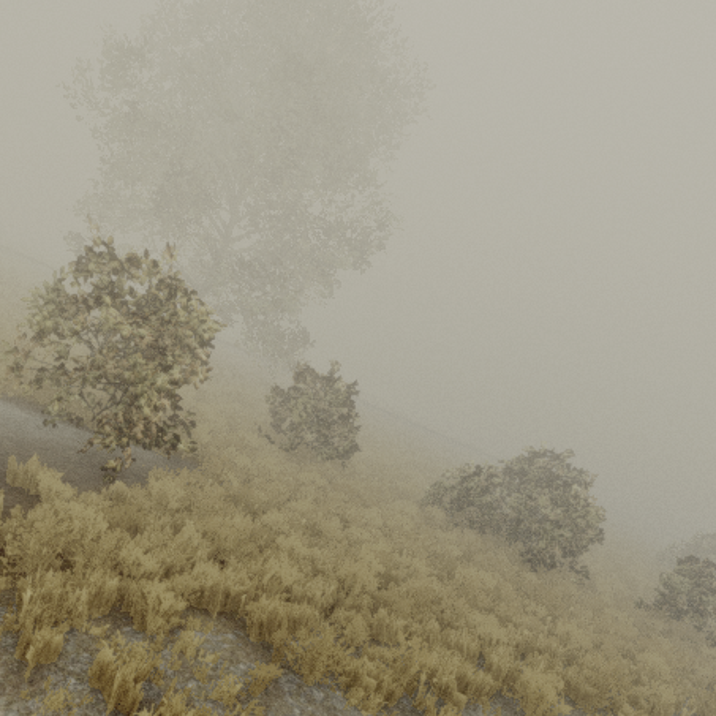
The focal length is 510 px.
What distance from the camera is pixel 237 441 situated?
11888 mm

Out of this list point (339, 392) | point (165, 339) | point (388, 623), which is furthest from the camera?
point (339, 392)

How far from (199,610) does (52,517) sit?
1.96 m

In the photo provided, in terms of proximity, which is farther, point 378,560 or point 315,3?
point 315,3

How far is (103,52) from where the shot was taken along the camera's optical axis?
65.9 feet

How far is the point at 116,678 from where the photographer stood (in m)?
3.39

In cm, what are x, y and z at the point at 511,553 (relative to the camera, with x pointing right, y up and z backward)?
(409, -533, -1329)

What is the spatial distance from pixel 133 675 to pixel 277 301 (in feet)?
66.8

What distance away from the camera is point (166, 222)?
74.8 feet

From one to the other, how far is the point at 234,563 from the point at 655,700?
718cm

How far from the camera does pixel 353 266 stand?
2430 centimetres

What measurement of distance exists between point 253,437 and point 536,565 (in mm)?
8612

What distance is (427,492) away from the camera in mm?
15403

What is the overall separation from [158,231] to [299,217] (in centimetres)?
858

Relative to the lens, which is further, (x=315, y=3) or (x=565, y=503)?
(x=315, y=3)

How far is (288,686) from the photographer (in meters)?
4.65

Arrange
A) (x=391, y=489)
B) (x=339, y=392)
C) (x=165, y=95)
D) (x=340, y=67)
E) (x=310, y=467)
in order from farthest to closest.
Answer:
(x=165, y=95), (x=340, y=67), (x=391, y=489), (x=339, y=392), (x=310, y=467)

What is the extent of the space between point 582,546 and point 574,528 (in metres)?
0.52

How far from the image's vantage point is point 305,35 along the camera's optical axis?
70.4ft

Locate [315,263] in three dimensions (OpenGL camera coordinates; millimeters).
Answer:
(-2002, 4113, -23390)

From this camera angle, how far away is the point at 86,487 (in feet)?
24.0

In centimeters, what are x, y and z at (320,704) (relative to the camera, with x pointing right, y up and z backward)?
(-38, -341, -461)

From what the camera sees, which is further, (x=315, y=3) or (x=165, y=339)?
(x=315, y=3)
